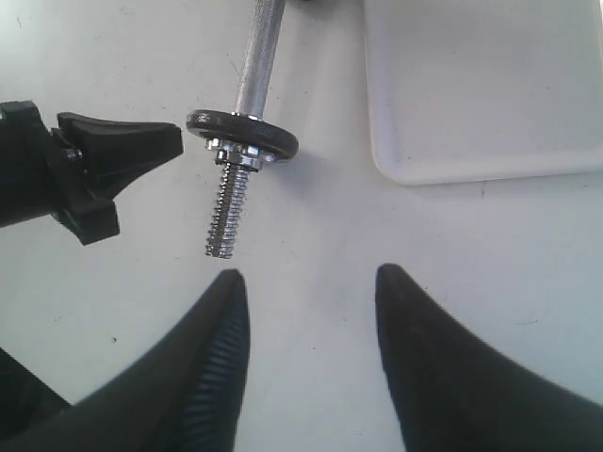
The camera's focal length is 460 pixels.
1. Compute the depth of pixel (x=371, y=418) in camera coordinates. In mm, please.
357mm
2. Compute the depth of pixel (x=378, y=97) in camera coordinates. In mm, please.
384mm
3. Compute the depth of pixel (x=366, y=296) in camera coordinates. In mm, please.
373mm
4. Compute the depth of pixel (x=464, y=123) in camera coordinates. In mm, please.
361mm
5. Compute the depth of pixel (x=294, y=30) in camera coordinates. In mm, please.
423mm
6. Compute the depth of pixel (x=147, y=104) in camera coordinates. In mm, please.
458mm
